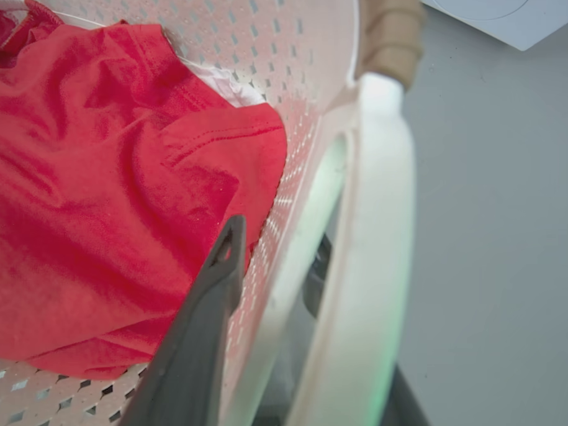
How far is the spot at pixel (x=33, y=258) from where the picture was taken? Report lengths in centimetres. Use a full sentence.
Looking through the camera, the spot at pixel (x=33, y=258) is about 18 cm away.
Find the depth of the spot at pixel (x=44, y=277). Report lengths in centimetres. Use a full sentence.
The range from the camera to the spot at pixel (x=44, y=277) is 18 cm.
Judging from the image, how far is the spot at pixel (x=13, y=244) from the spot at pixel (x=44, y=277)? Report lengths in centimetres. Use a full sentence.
The distance of the spot at pixel (x=13, y=244) from the spot at pixel (x=44, y=277) is about 3 cm.
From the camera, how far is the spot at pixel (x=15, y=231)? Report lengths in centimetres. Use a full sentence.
Seen from the camera, the spot at pixel (x=15, y=231) lies at a depth of 18 cm.
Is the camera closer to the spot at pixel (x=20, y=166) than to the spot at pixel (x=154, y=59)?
yes
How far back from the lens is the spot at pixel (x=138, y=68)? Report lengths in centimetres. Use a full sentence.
The range from the camera to the spot at pixel (x=138, y=68) is 22 cm.
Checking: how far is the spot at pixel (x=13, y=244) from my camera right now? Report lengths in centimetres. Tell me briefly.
The spot at pixel (x=13, y=244) sits 17 cm from the camera.
